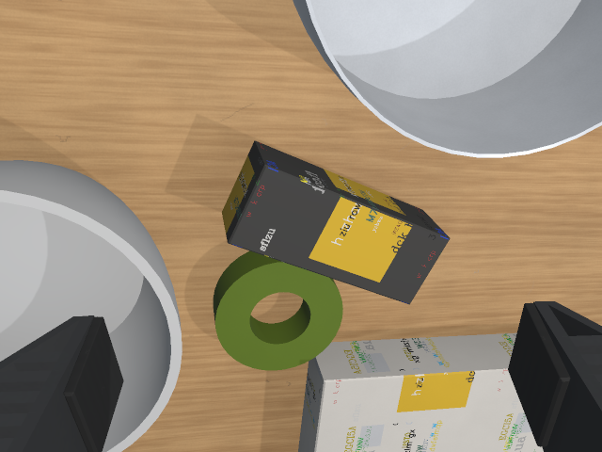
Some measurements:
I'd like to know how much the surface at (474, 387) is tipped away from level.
Roughly 0°
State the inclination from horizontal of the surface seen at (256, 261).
Roughly 90°
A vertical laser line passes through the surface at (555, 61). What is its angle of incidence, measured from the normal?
Roughly 82°
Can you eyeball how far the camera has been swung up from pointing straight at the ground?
Roughly 28°
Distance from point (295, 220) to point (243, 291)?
Roughly 2.1 in
